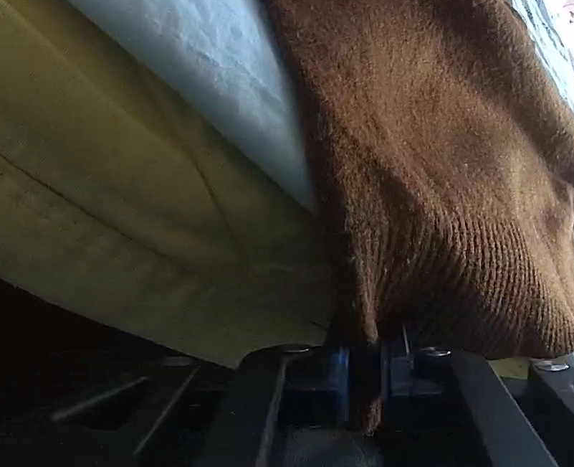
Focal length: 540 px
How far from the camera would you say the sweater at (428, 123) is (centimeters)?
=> 16 cm.
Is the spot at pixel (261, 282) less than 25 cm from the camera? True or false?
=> True.
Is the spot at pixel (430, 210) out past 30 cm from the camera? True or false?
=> False.
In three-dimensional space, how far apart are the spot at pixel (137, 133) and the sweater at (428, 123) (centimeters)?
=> 10 cm.
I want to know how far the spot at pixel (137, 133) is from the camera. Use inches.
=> 4 in.
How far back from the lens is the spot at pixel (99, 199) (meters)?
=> 0.11 m.
